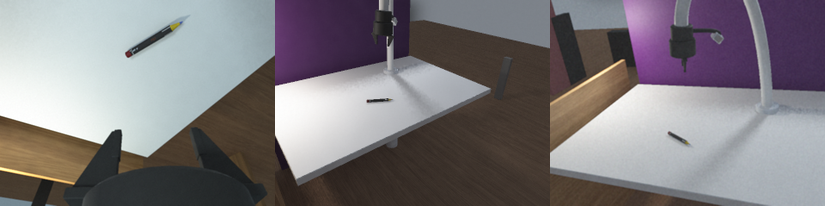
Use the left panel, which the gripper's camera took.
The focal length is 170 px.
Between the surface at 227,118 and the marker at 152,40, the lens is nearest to the marker at 152,40.
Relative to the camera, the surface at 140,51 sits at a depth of 37.2 centimeters.
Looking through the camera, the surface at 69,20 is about 33.2 centimeters away.
